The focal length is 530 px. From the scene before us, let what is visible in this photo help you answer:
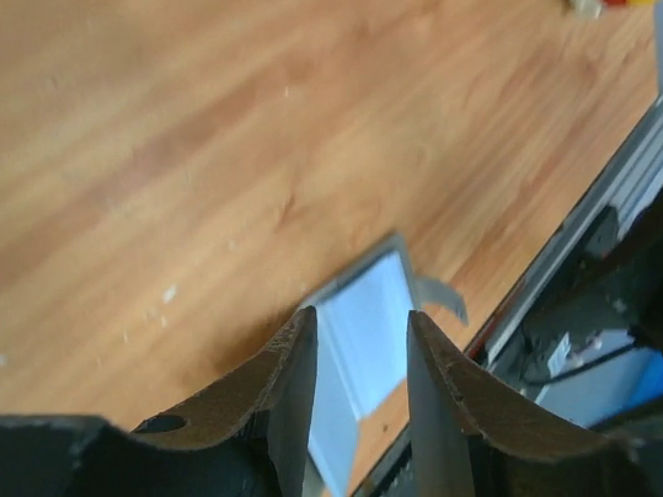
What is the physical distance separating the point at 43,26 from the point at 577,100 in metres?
0.44

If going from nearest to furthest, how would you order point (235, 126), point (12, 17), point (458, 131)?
point (12, 17)
point (235, 126)
point (458, 131)

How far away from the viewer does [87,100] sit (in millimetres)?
215

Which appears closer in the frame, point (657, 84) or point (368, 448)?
point (368, 448)

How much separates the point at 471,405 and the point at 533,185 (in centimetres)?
41.4

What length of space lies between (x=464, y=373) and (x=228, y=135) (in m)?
0.19

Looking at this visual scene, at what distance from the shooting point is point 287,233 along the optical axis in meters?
0.29

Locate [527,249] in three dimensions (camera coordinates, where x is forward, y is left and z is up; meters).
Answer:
(0.469, -0.177, -0.001)

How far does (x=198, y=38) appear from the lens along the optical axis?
0.782 ft

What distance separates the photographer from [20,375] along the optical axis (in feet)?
0.72

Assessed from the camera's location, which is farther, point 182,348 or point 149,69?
point 182,348

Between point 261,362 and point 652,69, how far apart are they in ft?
2.15

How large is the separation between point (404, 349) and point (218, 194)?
17.4 cm

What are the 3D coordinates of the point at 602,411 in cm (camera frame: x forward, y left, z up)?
(69.8, -37.1, -22.3)

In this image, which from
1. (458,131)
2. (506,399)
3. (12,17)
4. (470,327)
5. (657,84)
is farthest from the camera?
(657,84)

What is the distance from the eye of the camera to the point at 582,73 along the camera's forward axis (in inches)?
18.74

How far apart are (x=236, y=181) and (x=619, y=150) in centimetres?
49.4

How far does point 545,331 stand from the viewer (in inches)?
12.23

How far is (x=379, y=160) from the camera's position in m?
0.33

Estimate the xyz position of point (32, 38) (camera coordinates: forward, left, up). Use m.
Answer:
(0.199, 0.108, 0.076)

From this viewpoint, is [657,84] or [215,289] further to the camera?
[657,84]

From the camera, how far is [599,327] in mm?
313

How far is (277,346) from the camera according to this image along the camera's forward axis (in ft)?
0.37
